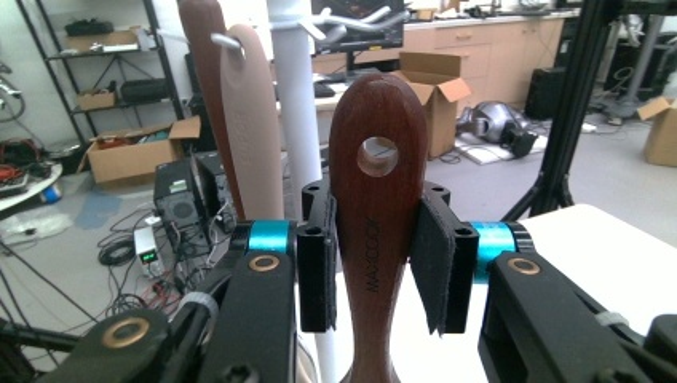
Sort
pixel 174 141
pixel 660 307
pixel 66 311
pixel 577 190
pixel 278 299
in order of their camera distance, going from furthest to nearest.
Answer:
1. pixel 174 141
2. pixel 577 190
3. pixel 66 311
4. pixel 660 307
5. pixel 278 299

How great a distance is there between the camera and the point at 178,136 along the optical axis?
2.361 m

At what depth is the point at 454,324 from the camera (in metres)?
0.080

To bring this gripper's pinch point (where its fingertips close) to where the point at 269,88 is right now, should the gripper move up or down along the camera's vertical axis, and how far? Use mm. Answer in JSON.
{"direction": "up", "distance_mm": 51}

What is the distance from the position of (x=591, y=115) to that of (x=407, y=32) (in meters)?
1.851

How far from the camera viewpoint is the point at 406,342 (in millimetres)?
480

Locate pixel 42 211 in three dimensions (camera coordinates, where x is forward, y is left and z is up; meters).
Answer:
(2.089, 1.803, -0.125)

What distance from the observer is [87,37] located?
2.403 m

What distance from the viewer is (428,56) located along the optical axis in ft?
8.133

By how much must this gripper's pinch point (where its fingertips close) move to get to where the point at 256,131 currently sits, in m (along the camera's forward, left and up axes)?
(0.037, 0.045, 0.033)

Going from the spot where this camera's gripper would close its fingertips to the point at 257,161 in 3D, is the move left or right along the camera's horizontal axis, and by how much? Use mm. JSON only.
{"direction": "left", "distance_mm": 46}

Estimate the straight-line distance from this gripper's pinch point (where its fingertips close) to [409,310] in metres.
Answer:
0.461

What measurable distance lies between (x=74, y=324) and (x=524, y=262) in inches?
69.89

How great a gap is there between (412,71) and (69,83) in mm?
2556

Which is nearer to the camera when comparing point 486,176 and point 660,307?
point 660,307

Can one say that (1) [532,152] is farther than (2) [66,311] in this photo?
Yes

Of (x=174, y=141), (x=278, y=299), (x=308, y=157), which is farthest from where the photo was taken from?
(x=174, y=141)

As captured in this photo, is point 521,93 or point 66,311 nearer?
point 66,311

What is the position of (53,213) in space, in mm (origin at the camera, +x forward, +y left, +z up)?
(2084, 1731, -135)

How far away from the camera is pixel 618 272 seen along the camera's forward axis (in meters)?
0.576

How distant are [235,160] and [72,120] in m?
2.976

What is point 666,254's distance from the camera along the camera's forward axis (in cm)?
61.0

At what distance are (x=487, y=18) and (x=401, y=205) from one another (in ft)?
10.974

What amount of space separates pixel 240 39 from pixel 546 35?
146.91 inches

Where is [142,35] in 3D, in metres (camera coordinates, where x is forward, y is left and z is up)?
(2.438, 1.390, 1.101)

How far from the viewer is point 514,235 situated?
0.083 meters

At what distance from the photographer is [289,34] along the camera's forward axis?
16.4cm
